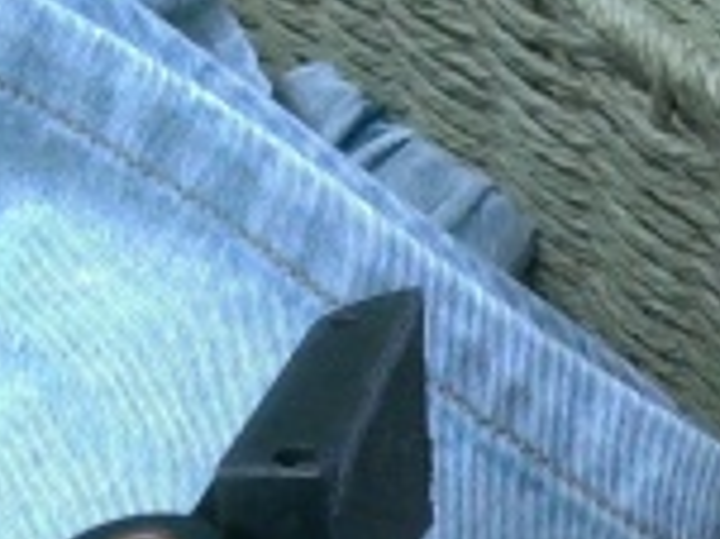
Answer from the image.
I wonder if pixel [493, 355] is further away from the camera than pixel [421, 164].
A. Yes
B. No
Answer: B
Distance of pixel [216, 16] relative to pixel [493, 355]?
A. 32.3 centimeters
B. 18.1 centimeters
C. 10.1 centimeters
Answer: C
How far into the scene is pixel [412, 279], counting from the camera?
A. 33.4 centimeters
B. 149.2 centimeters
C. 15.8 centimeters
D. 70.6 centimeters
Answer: C
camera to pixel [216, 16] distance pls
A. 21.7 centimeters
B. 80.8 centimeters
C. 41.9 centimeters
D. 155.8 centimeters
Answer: A
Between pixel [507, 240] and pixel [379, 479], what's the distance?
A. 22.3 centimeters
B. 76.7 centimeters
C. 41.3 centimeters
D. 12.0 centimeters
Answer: D
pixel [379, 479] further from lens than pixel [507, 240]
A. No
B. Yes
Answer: A
